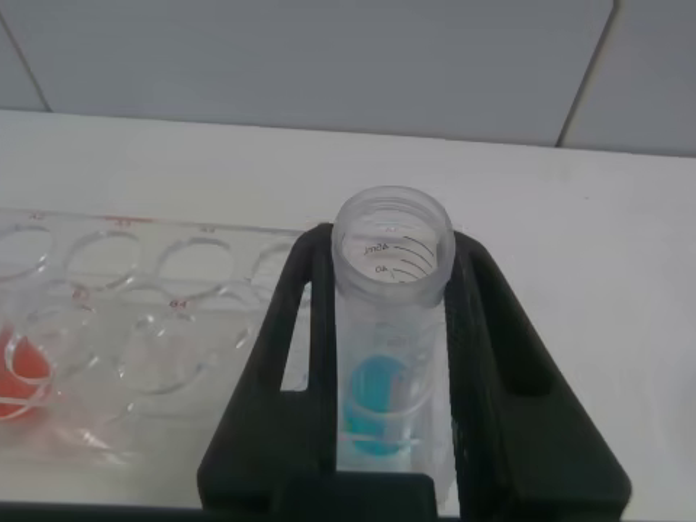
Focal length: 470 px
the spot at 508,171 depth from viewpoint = 13 inches
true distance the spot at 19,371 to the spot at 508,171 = 12 inches
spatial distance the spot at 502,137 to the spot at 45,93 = 14 inches
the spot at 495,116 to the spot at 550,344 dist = 7 inches
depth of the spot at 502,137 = 14 inches
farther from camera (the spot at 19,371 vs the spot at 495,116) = the spot at 495,116
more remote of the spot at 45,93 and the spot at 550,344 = the spot at 45,93
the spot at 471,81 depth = 13 inches
